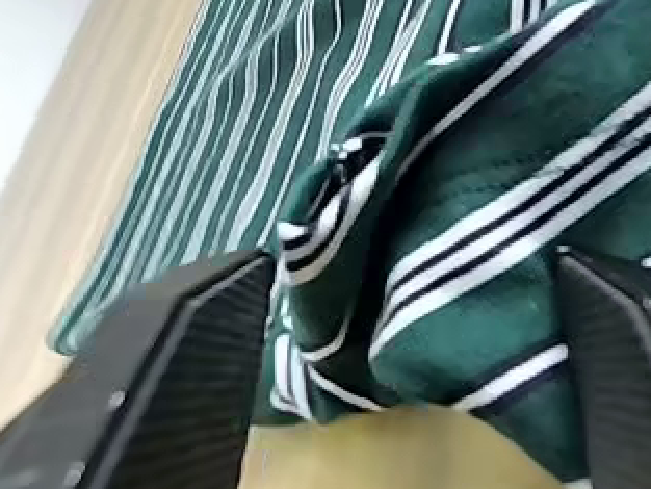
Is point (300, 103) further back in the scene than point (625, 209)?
yes
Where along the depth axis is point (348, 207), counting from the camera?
4.5 inches
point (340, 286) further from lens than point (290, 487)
no
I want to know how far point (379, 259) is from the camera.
4.6 inches
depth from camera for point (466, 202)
4.1 inches
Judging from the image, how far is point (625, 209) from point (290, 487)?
3.9 inches
